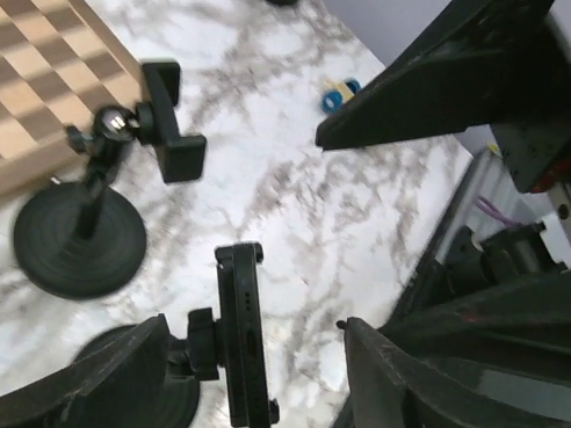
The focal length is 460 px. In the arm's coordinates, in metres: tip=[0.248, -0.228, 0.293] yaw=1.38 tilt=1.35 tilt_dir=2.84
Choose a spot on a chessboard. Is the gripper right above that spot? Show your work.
Chessboard: pixel (6, 64)
Spot straight below the gripper: (254, 330)
Gap right in the picture ≈ -0.150 m
Gap up in the picture ≈ 0.296 m
Picture right, in the arm's axes = (cos(yaw), sin(yaw)) = (cos(1.38), sin(1.38)) = (0.190, 0.982)
Picture up, in the arm's axes = (-sin(yaw), cos(yaw)) = (-0.982, 0.190)
Move = gap right × picture right + gap up × picture up = -0.150 × (0.190, 0.982) + 0.296 × (-0.982, 0.190) = (-0.319, -0.091) m
New position = tip + move = (0.248, -0.228) + (-0.319, -0.091) = (-0.071, -0.319) m
Distance to move = √((-0.319)² + (-0.091)²) = 0.332 m
Lined up (within 0.02 m)? 0.332 ≥ 0.02, so no
